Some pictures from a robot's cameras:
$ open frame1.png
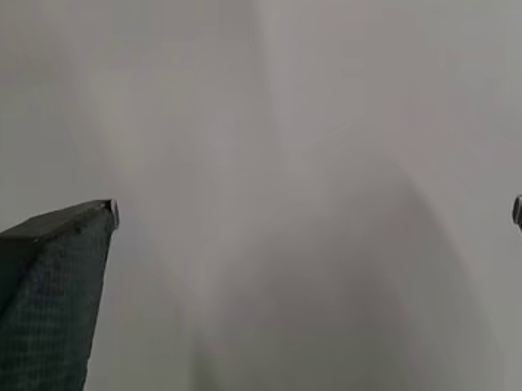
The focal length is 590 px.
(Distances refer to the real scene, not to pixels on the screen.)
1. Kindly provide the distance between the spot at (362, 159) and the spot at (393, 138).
11 mm
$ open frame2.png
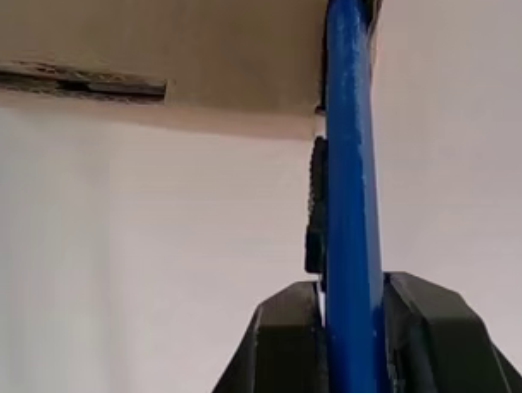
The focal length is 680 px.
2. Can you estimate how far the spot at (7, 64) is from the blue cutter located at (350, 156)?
69 mm
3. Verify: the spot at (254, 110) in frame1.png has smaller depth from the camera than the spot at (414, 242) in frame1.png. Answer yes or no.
no
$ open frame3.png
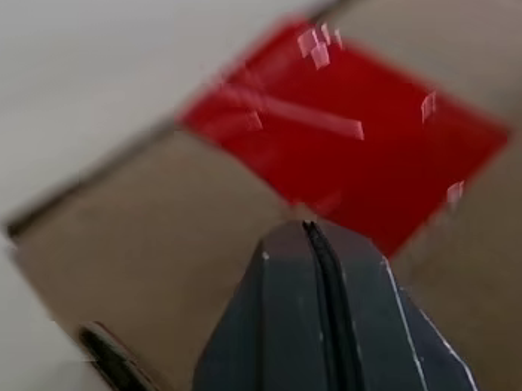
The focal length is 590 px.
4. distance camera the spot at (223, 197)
112 mm
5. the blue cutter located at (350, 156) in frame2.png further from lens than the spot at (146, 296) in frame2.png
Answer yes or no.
no
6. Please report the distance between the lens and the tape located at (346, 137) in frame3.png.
118 mm
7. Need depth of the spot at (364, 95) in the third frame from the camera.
123 mm
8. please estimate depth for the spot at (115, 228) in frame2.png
202 mm
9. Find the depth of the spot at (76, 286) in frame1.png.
84 mm
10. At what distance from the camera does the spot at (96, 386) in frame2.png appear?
208 mm
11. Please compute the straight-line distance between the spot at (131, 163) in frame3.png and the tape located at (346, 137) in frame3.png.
44 mm
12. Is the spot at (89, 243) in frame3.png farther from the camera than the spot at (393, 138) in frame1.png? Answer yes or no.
no
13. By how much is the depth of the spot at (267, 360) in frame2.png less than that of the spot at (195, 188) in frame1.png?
67 mm
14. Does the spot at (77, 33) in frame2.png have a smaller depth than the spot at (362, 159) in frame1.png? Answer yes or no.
yes
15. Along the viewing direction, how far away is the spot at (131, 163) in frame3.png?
122 mm
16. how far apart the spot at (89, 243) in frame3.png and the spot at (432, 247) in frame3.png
62 mm
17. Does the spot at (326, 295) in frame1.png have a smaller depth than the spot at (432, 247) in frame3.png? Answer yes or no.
no
